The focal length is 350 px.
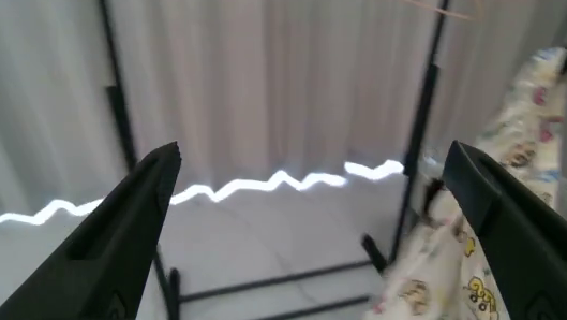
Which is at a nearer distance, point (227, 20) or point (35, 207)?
point (227, 20)

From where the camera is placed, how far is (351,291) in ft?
3.876

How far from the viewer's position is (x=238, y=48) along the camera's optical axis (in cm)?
109.3

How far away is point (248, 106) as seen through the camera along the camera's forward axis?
47.06 inches

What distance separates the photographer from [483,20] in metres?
1.218

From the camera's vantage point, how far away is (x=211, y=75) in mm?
1114

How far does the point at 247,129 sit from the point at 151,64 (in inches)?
14.68

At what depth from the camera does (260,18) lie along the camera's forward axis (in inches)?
41.92

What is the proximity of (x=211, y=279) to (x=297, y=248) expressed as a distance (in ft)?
1.114

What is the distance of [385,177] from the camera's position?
5.307 feet

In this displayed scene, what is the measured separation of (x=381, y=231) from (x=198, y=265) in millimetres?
732

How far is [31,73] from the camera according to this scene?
0.997 m

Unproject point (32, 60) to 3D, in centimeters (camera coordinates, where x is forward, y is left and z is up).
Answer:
(97.7, 70.4, 27.9)

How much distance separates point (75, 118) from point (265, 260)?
80.3 cm

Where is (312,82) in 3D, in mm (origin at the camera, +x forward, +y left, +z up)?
(1206, -100, 267)

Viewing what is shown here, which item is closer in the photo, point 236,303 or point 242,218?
point 236,303

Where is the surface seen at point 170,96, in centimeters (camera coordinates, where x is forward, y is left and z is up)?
(113.8, 36.5, 20.7)

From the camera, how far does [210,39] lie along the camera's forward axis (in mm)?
1064

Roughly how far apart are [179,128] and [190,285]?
0.538m

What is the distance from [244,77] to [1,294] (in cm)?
105.3

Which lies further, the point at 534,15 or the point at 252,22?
the point at 534,15
